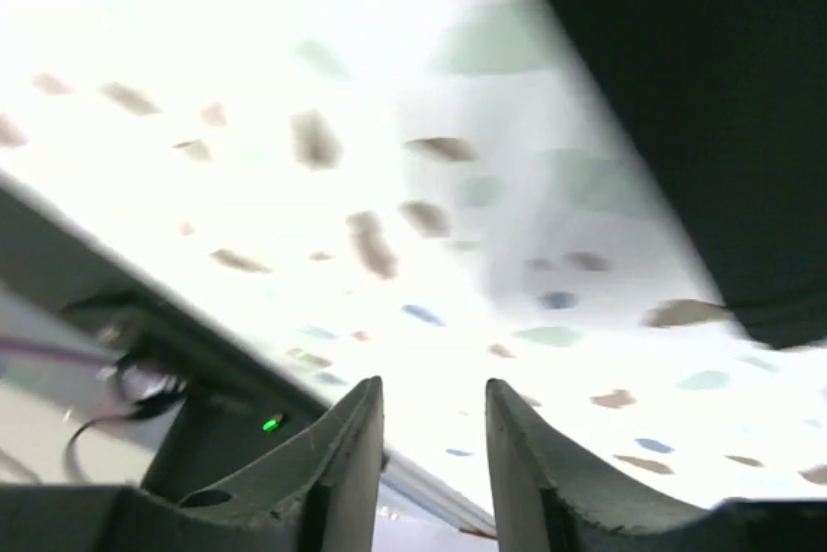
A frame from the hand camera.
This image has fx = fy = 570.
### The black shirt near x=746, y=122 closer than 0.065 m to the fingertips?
nope

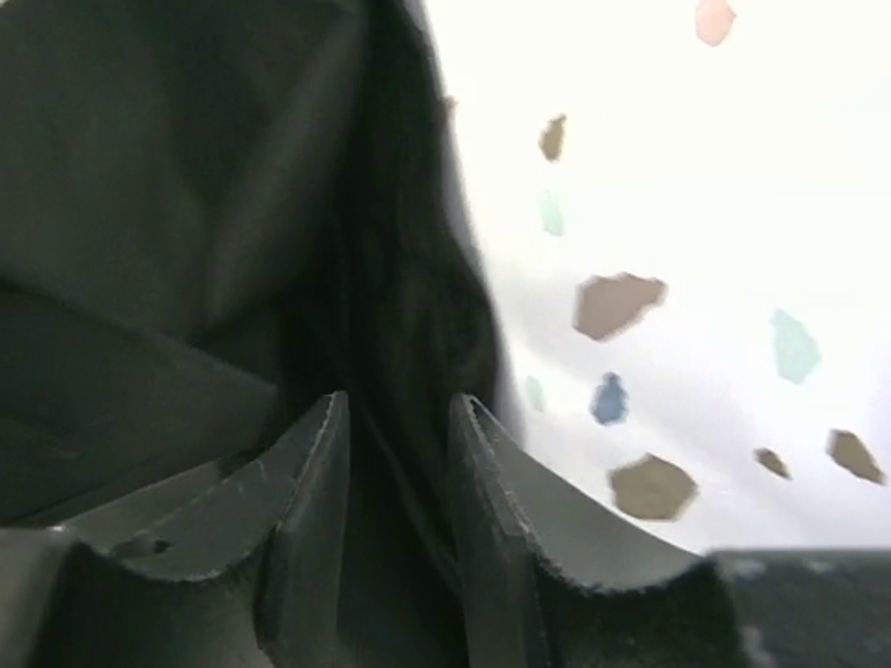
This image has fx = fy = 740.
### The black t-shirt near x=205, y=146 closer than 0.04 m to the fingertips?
nope

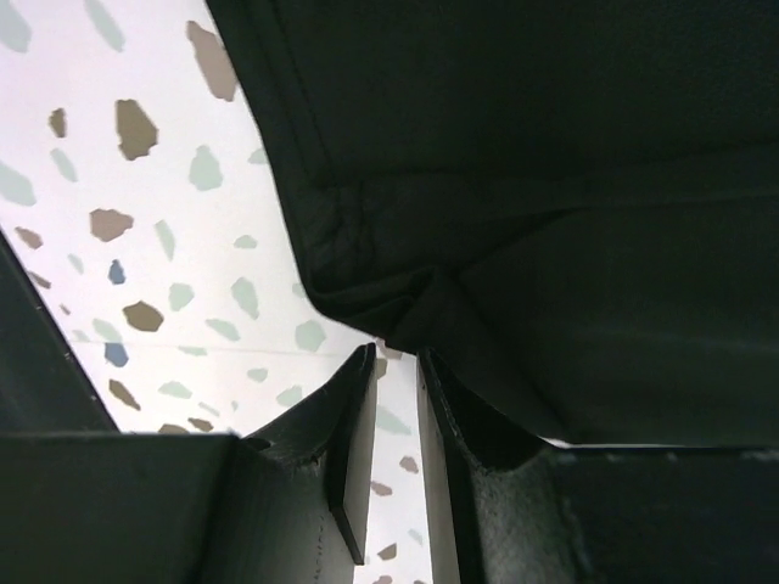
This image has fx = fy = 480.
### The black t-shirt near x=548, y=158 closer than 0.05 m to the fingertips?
nope

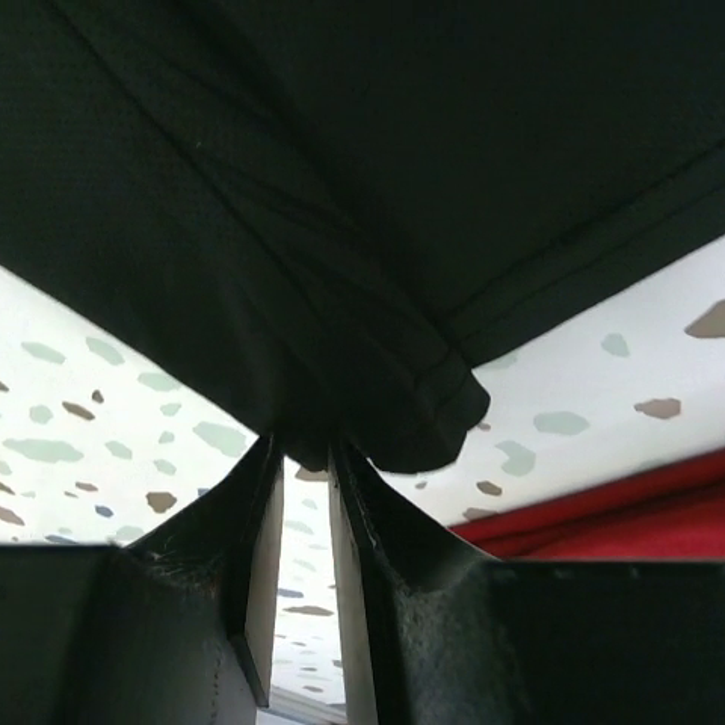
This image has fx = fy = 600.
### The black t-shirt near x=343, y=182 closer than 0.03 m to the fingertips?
nope

